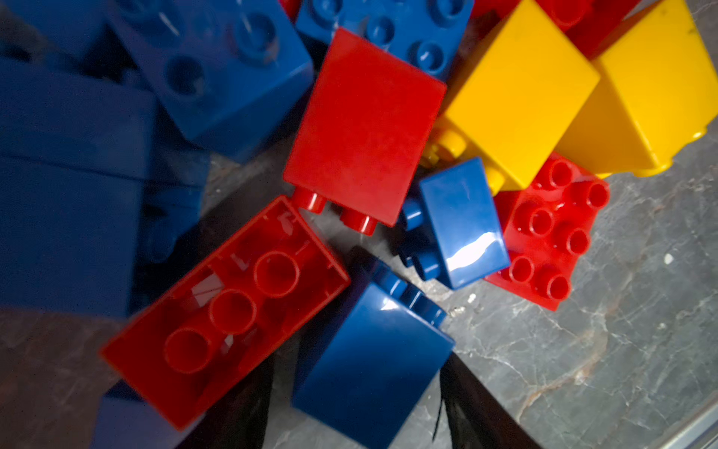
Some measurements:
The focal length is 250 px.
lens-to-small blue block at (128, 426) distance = 8 centimeters
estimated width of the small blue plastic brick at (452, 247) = 3 centimeters
